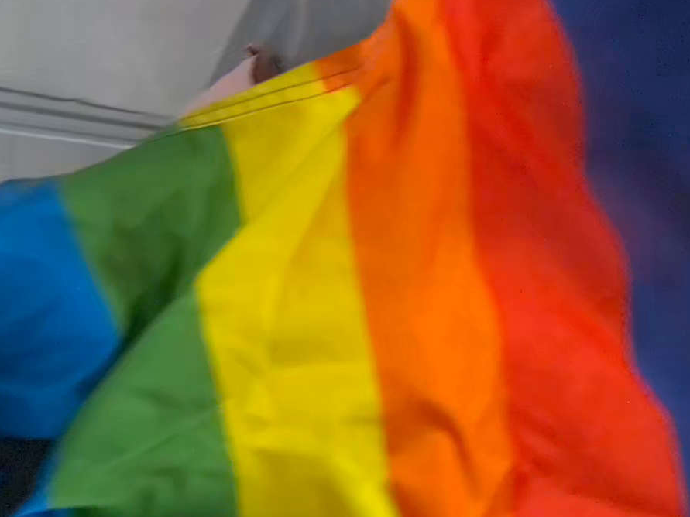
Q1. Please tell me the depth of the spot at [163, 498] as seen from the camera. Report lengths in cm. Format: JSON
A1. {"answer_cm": 23.7}

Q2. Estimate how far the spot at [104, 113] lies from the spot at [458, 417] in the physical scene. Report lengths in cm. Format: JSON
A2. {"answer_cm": 66.3}

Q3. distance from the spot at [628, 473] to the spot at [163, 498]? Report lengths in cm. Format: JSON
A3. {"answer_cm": 18.6}

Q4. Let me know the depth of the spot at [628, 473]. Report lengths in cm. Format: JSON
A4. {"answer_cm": 16.6}

